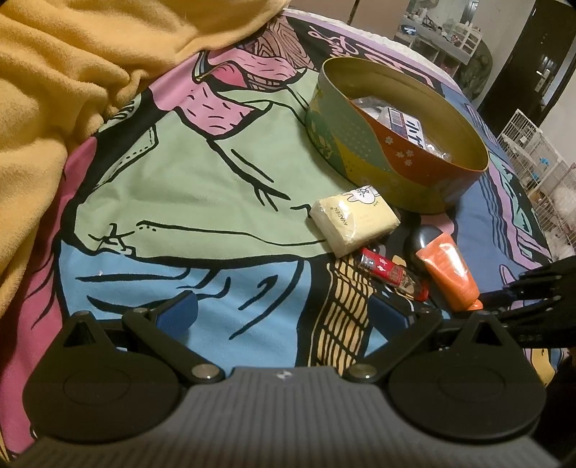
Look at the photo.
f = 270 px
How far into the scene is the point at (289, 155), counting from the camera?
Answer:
about 29.1 centimetres
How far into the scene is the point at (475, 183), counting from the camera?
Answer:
about 36.9 centimetres
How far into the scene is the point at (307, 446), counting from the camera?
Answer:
about 3.8 centimetres
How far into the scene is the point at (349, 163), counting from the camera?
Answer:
about 28.7 centimetres
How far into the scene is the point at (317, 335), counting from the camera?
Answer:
about 19.3 centimetres
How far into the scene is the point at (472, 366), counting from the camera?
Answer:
about 5.1 centimetres
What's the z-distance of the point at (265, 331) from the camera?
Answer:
about 17.8 centimetres
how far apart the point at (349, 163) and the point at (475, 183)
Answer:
about 26.6 centimetres
